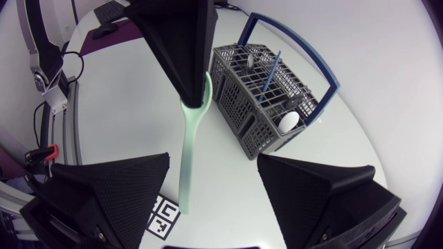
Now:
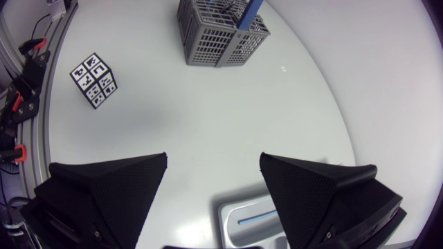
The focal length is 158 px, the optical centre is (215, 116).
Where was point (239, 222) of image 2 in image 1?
out of view
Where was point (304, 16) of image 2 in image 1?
[318, 45]
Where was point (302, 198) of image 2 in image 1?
on the gripper
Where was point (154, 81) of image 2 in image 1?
[221, 189]
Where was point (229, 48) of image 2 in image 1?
[289, 138]
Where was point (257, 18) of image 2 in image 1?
[306, 93]
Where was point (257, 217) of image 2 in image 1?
out of view
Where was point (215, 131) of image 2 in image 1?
hidden
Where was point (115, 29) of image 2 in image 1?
[143, 124]
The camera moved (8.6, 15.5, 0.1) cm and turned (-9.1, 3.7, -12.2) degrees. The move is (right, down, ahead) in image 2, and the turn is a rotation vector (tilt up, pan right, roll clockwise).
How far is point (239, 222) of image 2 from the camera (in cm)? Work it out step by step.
Same point in image 1: out of view, so can't triangulate
Estimated depth ≈ 23.2 cm
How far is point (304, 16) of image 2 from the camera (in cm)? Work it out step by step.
Same point in image 1: (318, 45)
Lens distortion: too large to triangulate
Estimated depth ≈ 52.2 cm
